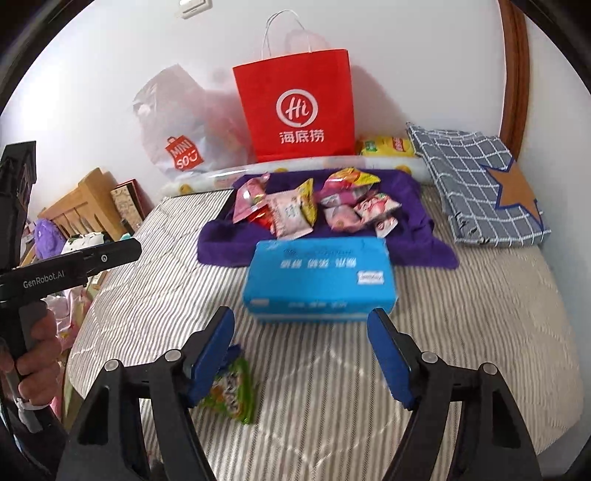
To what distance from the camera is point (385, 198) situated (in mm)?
318

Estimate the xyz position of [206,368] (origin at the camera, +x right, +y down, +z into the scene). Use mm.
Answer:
(-36, 45, 75)

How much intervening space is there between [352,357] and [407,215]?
227 mm

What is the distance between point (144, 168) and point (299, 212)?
0.71 meters

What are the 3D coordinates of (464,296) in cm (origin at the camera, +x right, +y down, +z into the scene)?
(21.7, 5.9, 23.8)

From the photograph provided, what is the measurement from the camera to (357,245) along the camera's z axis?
0.25 m

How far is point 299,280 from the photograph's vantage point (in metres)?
0.23

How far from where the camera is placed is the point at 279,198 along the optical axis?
1.143ft

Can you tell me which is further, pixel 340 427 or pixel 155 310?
pixel 155 310

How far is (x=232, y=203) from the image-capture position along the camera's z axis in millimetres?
412

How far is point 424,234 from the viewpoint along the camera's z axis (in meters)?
0.28

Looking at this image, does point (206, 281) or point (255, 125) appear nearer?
point (206, 281)

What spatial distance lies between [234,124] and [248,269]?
38.0 centimetres

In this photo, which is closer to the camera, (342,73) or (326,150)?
(342,73)

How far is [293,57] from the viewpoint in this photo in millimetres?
307

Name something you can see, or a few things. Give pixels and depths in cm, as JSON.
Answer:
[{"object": "green packet", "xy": [233, 392], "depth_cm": 18.1}, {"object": "blue tissue box", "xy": [320, 281], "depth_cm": 22.2}]

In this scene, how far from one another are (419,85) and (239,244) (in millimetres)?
544

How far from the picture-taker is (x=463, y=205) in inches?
11.31
